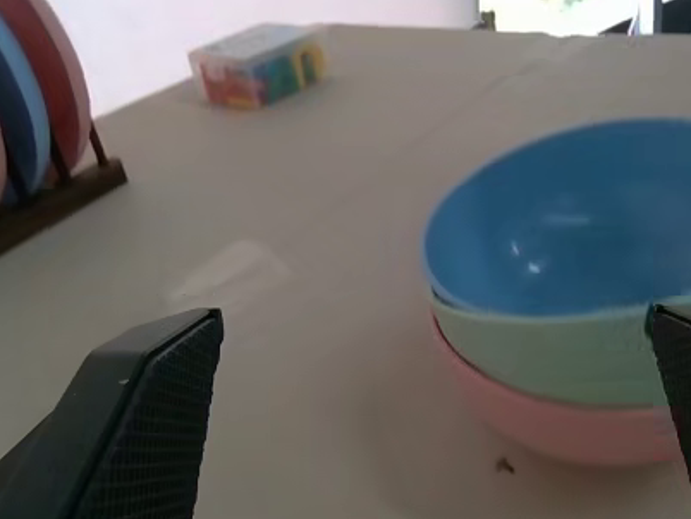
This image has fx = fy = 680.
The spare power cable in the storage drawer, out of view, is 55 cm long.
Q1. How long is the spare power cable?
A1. The spare power cable is 55 cm long.

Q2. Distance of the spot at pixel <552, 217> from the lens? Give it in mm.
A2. The spot at pixel <552, 217> sits about 297 mm away.

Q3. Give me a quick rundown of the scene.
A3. A stack of blue, pale green and pink bowls sits on a pale tabletop at the right, near the dark gripper fingers. Colored plates stand in a dark rack at the left, and a small box with multicolored sides is further back.

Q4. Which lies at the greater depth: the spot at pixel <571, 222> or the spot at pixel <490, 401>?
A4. The more distant is the spot at pixel <571, 222>.

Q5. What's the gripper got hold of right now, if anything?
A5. It doesn't look to be gripping anything, though the right finger overlaps the edge of the bowl stack in view.

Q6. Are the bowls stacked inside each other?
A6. Yes, the bowls are nested in a stack.

